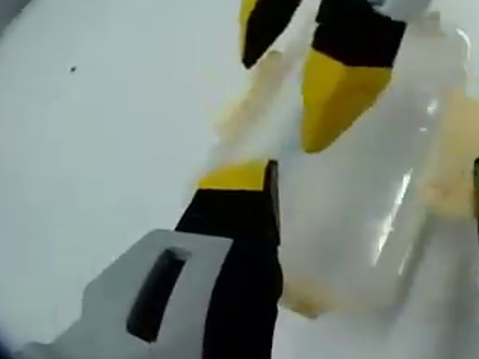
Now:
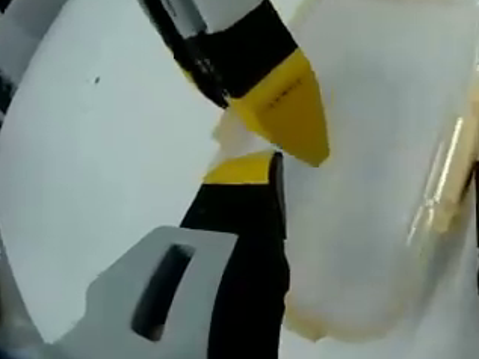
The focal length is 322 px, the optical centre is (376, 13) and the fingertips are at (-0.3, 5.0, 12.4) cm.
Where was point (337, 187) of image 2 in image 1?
[330, 180]
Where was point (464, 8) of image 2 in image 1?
[448, 39]
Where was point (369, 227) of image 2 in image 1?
[359, 217]
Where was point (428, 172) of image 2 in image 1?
[412, 174]
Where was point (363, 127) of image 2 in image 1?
[354, 130]
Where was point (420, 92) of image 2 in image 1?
[406, 107]
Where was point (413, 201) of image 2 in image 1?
[399, 197]
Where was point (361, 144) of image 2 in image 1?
[352, 144]
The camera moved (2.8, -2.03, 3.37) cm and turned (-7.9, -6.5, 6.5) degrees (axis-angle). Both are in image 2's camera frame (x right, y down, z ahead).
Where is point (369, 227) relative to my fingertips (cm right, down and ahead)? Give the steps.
Match in image 1: (359, 217)
Lens distortion: large, but it has little effect on this depth
With the camera's turn undone = (359, 217) rotated by (7.9, 6.5, -6.5) degrees = (415, 159)
Parallax in y = 159 - 227 = -68 px
Pixels from centre = 159 - 13 = 146 px
Depth = (focal length * move down - pixels from centre * move ahead) / parallax = (322 * (-2.03) - 146 * 3.37) / (-68) = (-653.66 - 492.02) / (-68) = -1145.68 / (-68) = 16.8 cm
Right of the camera ≈ -0.4 cm
Down from the camera ≈ 13.3 cm
From the fingertips = (right, down, depth) - fingertips = (-0.4, 13.3, 16.8) - (-0.3, 5.0, 12.4) = (-0.1, 8.3, 4.4) cm
If I closed now, would that point be between the fingertips? no
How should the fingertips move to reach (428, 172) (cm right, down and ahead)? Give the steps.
Match in image 1: (412, 174)
Lens distortion: large, but it has little effect on this depth
With the camera's turn undone = (412, 174) rotated by (7.9, 6.5, -6.5) degrees = (462, 118)
Parallax in y = 118 - 172 = -54 px
Pixels from centre = 118 - 13 = 105 px
Depth = (focal length * move down - pixels from centre * move ahead) / parallax = (322 * (-2.03) - 105 * 3.37) / (-54) = (-653.66 - 353.85) / (-54) = -1007.51 / (-54) = 18.7 cm
Right of the camera ≈ 3.3 cm
Down from the camera ≈ 10.2 cm
From the fingertips = (right, down, depth) - fingertips = (3.3, 10.2, 18.7) - (-0.3, 5.0, 12.4) = (3.6, 5.2, 6.3) cm
If I closed now, would that point be between the fingertips? no
